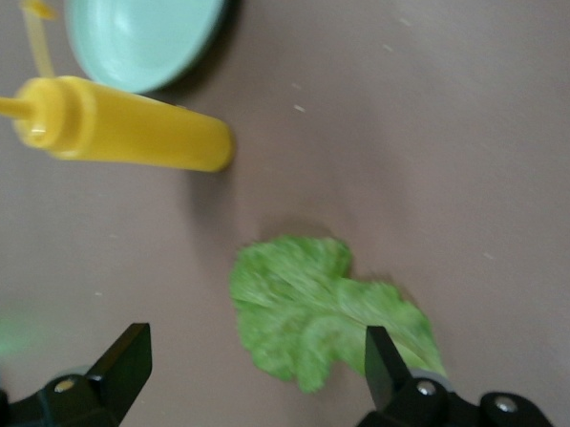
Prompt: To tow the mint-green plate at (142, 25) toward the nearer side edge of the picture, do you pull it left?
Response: Yes

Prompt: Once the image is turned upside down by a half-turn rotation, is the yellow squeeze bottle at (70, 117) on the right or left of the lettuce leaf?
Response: Right

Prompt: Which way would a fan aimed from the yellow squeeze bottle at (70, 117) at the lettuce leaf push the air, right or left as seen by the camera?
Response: Right

